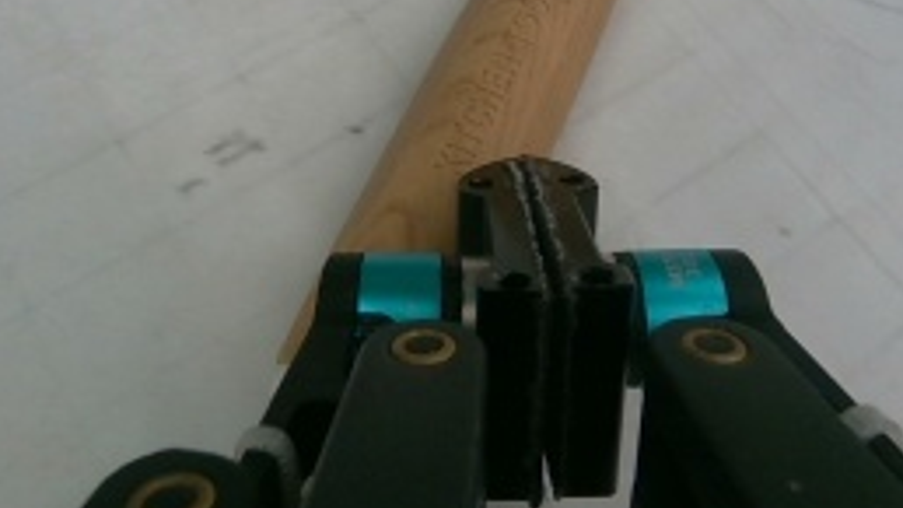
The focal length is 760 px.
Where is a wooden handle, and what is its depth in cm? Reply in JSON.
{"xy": [495, 99], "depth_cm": 10.1}
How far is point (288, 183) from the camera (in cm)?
12.6
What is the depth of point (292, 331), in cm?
11.1
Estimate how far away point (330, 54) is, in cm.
13.6
